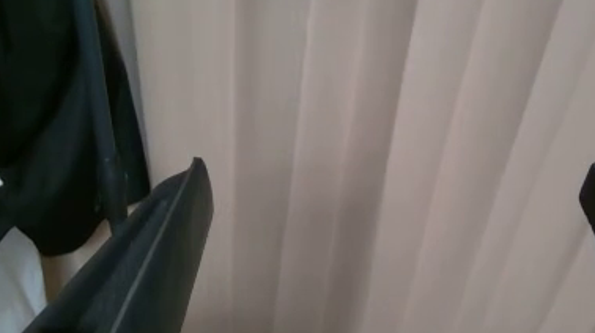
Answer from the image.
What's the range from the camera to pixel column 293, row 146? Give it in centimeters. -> Estimated at 85.2 cm.
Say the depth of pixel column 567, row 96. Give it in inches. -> 29.4 in or so.
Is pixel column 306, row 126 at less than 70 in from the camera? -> yes
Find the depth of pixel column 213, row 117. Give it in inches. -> It's about 32.7 in away.
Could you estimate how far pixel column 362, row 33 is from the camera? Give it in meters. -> It's about 0.723 m away.
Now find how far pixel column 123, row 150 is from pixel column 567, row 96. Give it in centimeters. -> They're about 70.8 cm apart.
